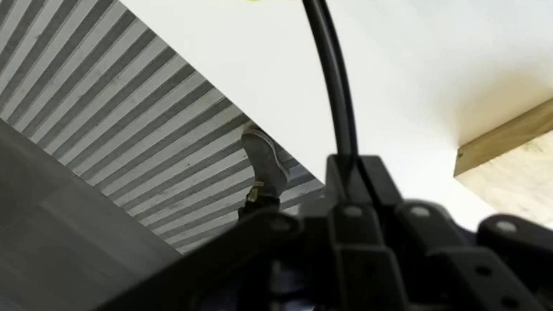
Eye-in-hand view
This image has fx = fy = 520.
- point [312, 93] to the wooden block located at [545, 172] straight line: 0.15 m.
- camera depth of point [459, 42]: 0.30 m.
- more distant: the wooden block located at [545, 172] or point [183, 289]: The wooden block located at [545, 172].
